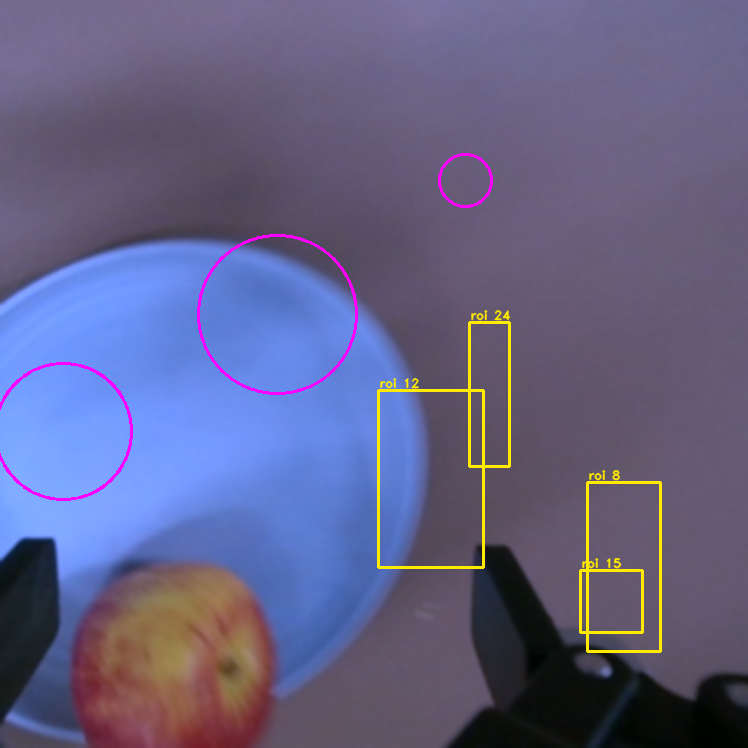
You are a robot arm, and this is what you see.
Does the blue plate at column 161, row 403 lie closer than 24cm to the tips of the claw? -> Yep.
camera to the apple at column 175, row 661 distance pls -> 24.1cm.
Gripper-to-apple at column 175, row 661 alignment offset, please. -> 3.7cm left; 6.2cm down.
